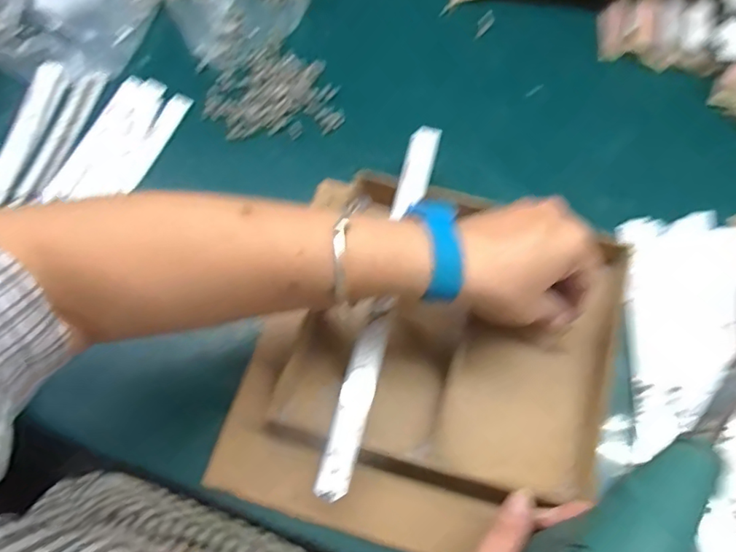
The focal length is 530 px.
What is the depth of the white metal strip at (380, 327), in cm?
38.2
